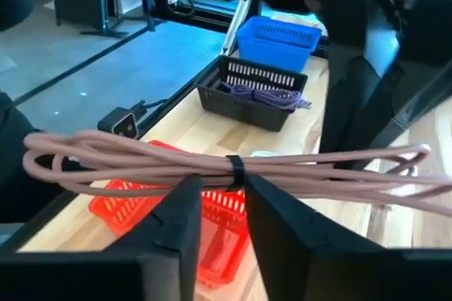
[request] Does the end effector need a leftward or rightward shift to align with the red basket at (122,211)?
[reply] left
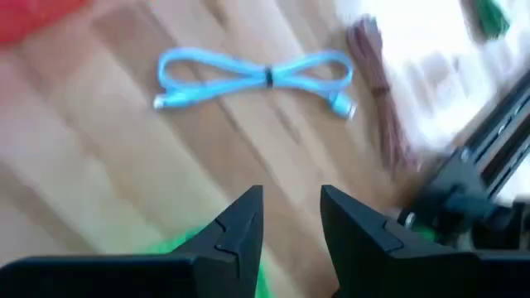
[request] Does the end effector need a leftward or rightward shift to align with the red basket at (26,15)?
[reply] left
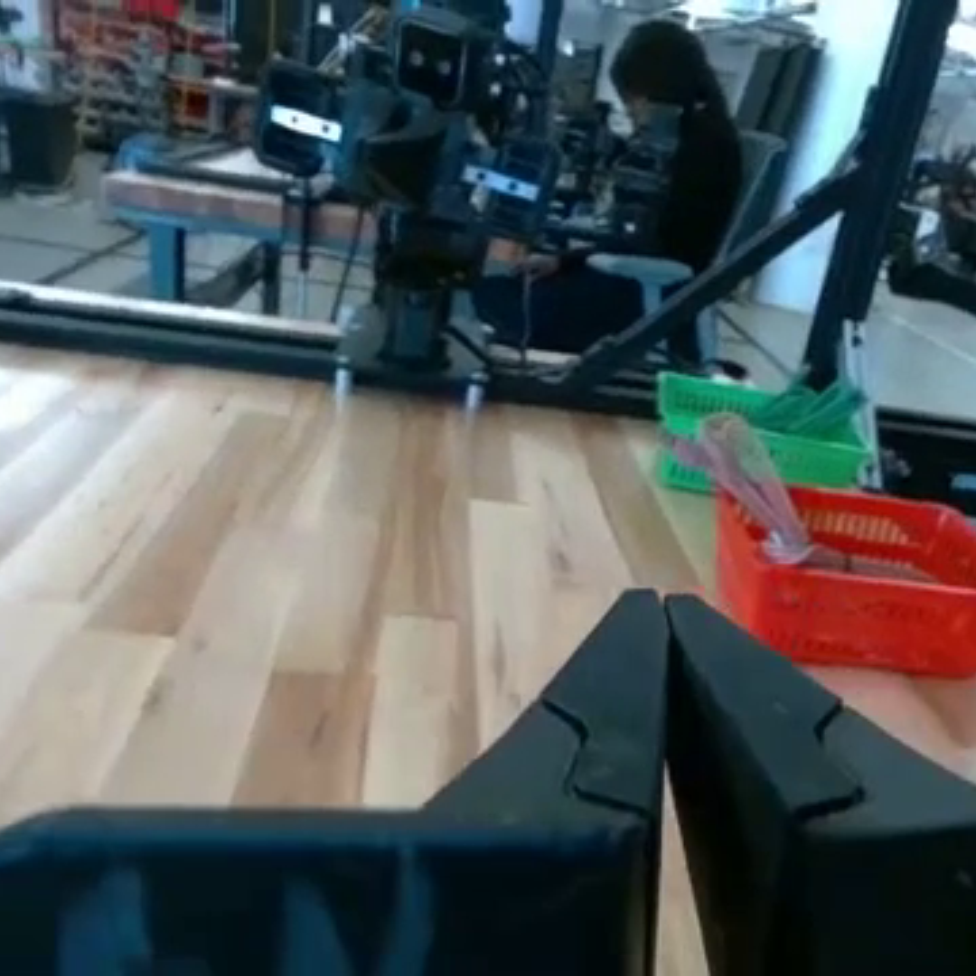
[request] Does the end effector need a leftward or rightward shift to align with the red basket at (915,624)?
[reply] right
